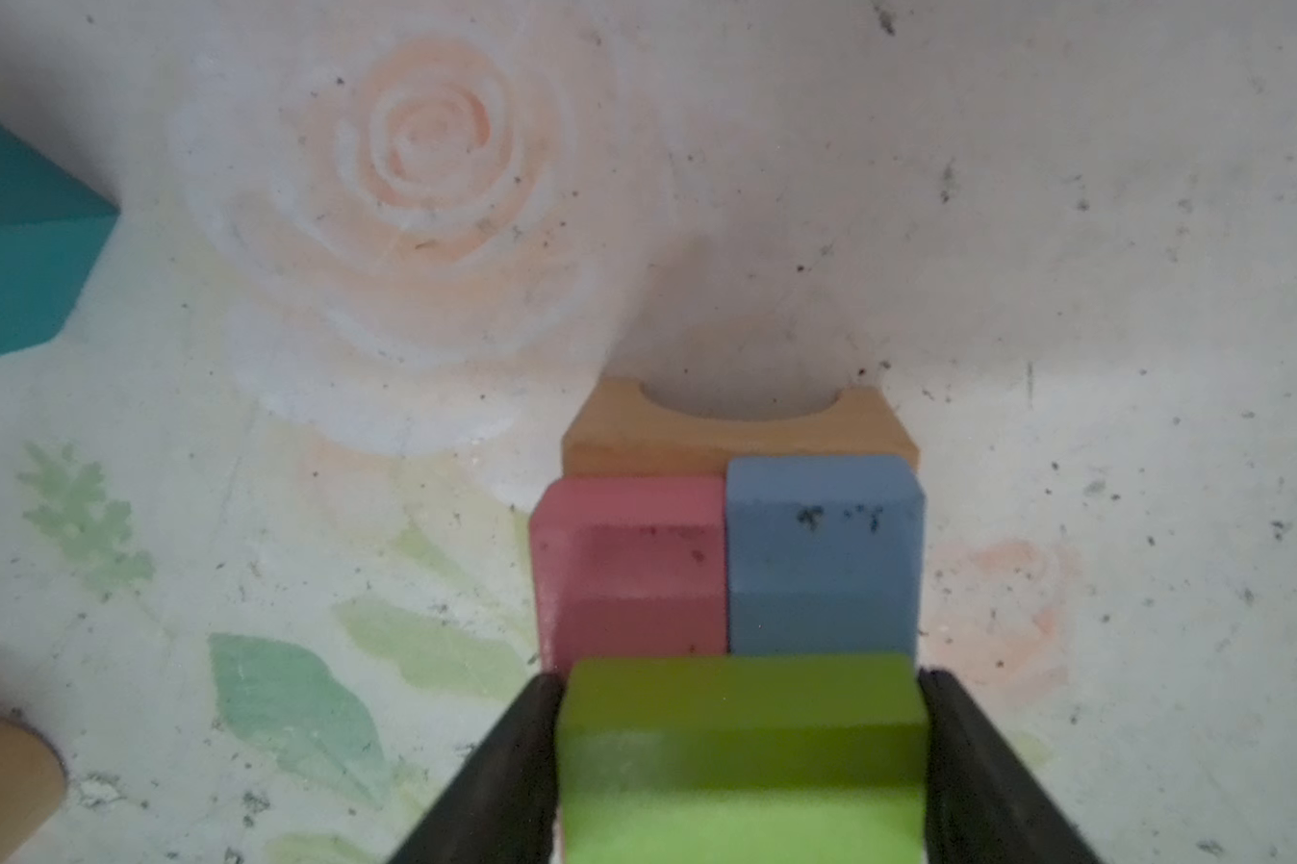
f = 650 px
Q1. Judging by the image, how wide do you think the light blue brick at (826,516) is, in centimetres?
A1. 2.8 cm.

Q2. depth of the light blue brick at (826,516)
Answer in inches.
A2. 3.6 in.

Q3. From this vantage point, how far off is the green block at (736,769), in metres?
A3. 0.086 m.

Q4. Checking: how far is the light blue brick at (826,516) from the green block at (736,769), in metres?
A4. 0.033 m.

